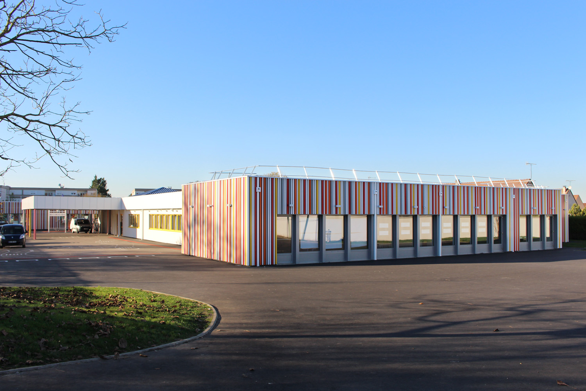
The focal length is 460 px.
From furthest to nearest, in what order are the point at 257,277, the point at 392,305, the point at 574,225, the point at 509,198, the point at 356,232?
the point at 574,225
the point at 509,198
the point at 356,232
the point at 257,277
the point at 392,305

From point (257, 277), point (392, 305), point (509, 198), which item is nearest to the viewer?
point (392, 305)

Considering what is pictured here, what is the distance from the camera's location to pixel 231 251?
851 inches

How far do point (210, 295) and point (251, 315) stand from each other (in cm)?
288

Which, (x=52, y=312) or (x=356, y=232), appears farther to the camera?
(x=356, y=232)

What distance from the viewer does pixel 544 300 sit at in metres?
12.1

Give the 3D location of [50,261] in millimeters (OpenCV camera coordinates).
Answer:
(-11032, 3014, 21016)

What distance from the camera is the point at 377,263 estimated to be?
22.2m

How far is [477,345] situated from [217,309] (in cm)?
552

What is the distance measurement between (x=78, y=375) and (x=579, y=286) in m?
15.1

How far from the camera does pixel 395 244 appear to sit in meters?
24.9

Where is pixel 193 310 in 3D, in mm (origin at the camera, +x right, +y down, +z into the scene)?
(-2151, 2480, 9953)

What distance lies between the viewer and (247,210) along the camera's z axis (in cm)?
2042

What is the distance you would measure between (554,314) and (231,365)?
7.73 m

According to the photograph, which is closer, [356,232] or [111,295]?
[111,295]

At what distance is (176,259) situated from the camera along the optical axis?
2327 cm

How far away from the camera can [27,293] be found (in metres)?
10.8

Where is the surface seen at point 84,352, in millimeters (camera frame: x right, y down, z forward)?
(-3043, 2296, 6742)

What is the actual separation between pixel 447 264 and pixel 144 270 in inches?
534

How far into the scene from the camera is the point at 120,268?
61.5 feet

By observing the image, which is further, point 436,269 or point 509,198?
point 509,198

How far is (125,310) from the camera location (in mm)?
9281

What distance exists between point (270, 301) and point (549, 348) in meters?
6.27
